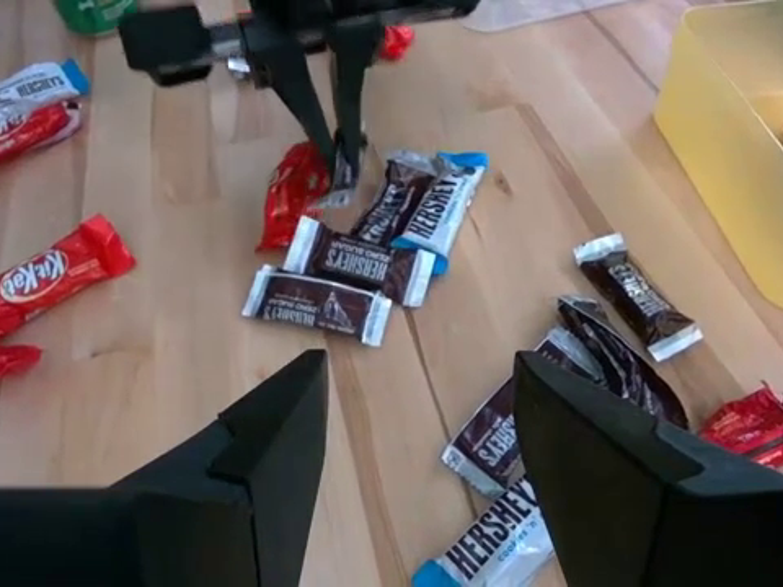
[INFO] the yellow bin seen at (778, 59) left-right offset: right 10 inches
[INFO] camera depth of the yellow bin seen at (778, 59): 14 inches
[INFO] up-down alignment to the yellow bin seen at (778, 59), tool frame: up 3 inches
